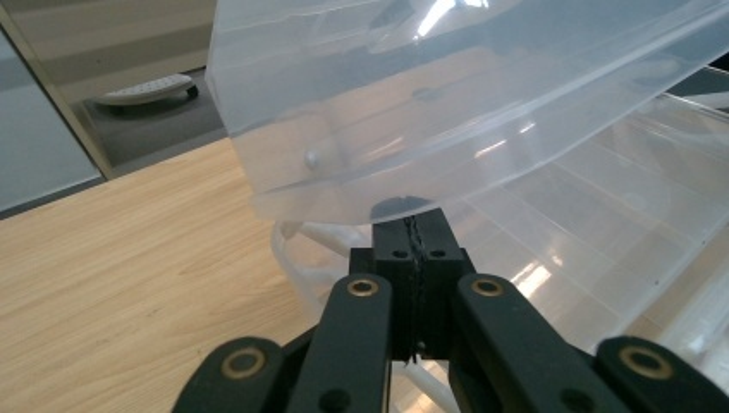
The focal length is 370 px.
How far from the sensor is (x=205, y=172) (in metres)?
0.431

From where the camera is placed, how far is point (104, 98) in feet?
5.432

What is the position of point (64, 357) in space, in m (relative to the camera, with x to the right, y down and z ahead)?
(-0.224, 0.112, 0.275)

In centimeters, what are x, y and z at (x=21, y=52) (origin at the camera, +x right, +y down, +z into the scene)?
(-94.1, -42.0, 101.7)

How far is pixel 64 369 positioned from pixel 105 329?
3.4 cm

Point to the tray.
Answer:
(585, 233)

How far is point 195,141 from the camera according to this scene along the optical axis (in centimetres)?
154.6

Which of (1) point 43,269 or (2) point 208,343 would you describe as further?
(1) point 43,269

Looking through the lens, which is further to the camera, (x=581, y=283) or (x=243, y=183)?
(x=243, y=183)

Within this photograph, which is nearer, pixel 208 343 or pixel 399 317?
pixel 399 317

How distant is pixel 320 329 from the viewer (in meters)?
0.062

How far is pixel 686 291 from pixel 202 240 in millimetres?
413

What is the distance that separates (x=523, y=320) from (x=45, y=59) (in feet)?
4.736

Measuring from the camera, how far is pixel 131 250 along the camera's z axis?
348 millimetres

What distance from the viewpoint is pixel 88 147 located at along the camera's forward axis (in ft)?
4.022

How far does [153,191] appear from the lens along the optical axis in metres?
0.408

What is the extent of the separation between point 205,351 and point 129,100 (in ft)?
5.731

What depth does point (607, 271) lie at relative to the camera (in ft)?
0.994
